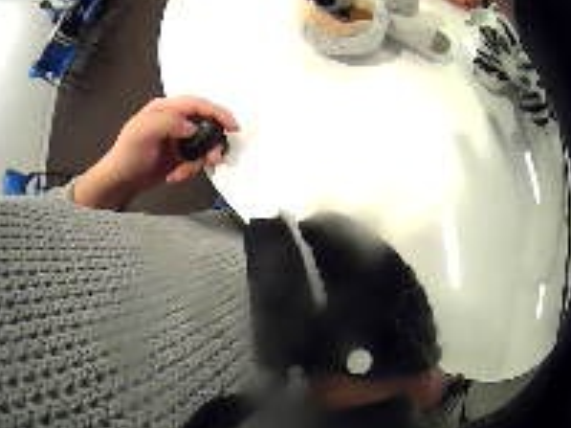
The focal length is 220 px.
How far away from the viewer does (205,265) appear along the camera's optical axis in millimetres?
162

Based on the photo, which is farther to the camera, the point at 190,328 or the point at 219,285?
the point at 219,285

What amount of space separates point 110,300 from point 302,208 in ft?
0.52

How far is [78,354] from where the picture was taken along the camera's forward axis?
56mm

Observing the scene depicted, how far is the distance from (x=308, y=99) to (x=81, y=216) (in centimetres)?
22.0

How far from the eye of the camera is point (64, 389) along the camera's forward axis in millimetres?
41

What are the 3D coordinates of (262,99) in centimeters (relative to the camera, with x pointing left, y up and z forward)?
(1.8, 11.8, 21.6)

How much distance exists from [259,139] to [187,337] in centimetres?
18.1

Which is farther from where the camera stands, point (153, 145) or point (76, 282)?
point (153, 145)

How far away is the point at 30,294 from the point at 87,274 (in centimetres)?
3.5

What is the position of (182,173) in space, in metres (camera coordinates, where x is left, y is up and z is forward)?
(0.111, 0.046, 0.224)

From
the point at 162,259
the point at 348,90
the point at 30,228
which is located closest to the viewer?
the point at 30,228

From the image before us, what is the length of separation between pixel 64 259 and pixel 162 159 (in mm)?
148

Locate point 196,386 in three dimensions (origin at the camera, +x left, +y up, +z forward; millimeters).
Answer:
(36, -85, 85)

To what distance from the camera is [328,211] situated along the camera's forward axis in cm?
18.8

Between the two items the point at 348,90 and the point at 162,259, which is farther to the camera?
the point at 348,90

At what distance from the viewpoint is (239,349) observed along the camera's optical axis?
4.64 inches

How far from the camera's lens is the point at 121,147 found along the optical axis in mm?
169

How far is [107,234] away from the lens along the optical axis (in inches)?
4.70

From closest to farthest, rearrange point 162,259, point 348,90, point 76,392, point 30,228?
point 76,392 → point 30,228 → point 162,259 → point 348,90

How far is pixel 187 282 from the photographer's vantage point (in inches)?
5.32

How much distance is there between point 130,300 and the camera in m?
0.10
